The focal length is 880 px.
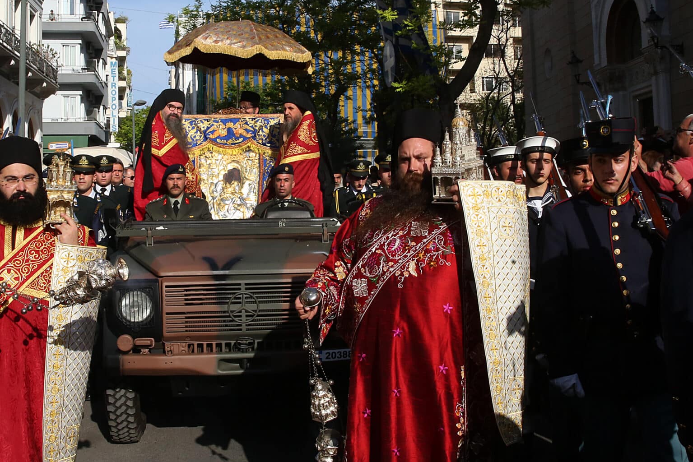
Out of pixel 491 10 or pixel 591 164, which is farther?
pixel 491 10

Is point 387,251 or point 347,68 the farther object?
point 347,68

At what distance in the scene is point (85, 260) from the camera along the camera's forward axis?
12.6ft

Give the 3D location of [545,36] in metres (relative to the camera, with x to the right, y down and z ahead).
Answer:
(6.26, -6.17, 28.53)

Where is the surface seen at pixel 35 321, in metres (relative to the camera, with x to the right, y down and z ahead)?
(-1.37, 0.40, 3.78)

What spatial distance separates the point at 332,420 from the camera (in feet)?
14.0

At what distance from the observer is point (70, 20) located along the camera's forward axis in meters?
51.0

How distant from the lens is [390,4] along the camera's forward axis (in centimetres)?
1446

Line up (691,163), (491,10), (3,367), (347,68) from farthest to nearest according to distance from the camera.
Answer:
1. (347,68)
2. (491,10)
3. (691,163)
4. (3,367)

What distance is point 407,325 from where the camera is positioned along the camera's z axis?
3.82m

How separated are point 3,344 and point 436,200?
198 centimetres

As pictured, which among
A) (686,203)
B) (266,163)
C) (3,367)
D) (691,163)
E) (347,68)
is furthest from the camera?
(347,68)

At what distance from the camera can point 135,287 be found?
6.04 m

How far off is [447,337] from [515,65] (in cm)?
2735

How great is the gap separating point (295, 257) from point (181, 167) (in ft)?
6.89

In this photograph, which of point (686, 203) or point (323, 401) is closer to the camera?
point (323, 401)

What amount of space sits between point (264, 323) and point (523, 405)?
8.60 ft

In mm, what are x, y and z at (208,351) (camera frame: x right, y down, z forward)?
(-949, 829, 6017)

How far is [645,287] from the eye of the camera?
159 inches

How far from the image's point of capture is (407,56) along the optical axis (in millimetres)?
14534

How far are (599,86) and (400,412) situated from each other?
67.8 feet

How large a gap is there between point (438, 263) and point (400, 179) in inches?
18.5

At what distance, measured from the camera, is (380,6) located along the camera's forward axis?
16007mm
